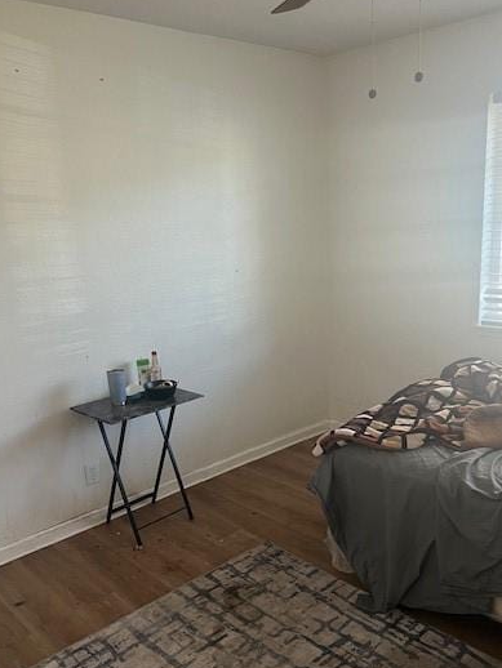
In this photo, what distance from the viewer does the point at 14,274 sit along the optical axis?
273cm

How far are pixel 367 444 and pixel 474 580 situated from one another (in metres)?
0.64

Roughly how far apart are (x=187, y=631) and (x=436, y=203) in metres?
2.67

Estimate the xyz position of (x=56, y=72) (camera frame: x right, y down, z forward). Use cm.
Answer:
(-88, -117, 278)

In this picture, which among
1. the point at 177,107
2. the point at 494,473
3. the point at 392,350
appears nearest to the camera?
the point at 494,473

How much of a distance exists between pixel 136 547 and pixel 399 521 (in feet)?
4.29

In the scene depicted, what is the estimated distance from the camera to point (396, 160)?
12.2ft

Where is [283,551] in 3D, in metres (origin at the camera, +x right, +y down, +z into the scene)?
(0.15, 1.03, 2.80)

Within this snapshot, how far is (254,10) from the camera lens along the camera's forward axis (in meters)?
2.93

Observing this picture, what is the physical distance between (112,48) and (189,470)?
2266 mm

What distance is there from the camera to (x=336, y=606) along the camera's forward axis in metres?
2.37

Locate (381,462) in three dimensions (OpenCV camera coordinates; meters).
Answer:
(0.52, 0.51, 2.38)

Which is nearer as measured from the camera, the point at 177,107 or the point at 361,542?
the point at 361,542

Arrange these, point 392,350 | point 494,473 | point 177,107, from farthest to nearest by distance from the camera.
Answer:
point 392,350 > point 177,107 > point 494,473

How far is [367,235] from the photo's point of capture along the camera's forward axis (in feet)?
12.9

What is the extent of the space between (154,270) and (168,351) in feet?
1.49

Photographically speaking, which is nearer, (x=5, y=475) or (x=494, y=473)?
(x=494, y=473)

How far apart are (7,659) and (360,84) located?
3557 mm

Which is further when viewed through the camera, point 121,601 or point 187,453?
point 187,453

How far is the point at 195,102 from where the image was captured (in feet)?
10.9

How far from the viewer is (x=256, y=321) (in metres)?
3.79

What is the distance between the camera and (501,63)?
3.19 metres

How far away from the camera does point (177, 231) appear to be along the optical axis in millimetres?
3307
